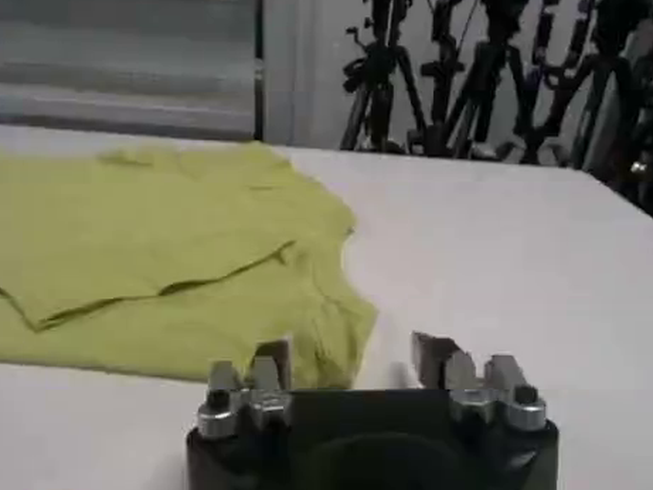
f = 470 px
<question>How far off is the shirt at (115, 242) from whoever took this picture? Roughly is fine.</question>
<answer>Its depth is about 34 cm.</answer>
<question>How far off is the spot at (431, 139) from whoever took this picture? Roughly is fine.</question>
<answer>Its depth is about 113 cm.</answer>
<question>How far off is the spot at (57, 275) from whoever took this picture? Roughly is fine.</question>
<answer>Its depth is about 30 cm.</answer>
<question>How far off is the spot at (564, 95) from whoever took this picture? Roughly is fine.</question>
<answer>Its depth is about 119 cm.</answer>
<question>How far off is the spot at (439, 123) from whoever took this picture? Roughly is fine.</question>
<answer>Its depth is about 112 cm.</answer>
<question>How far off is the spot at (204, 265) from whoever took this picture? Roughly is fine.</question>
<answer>Its depth is about 32 cm.</answer>
